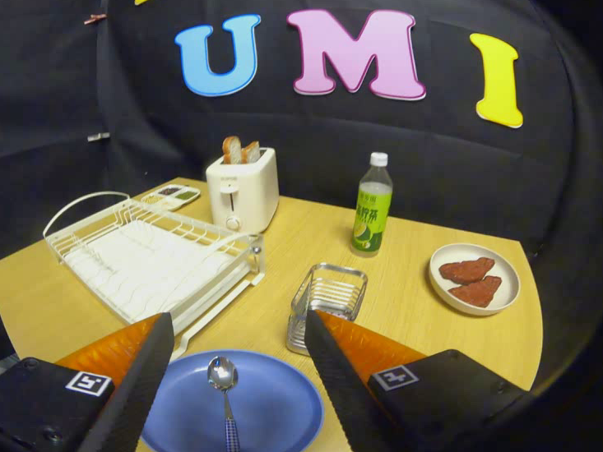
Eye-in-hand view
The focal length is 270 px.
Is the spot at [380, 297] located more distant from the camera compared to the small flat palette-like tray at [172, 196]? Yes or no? No.
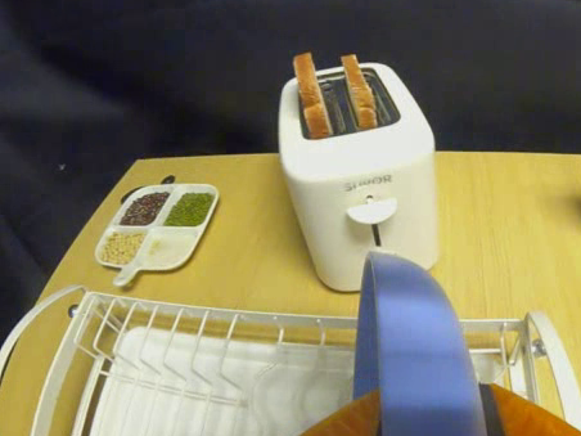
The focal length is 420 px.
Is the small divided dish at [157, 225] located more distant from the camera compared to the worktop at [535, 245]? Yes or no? Yes.
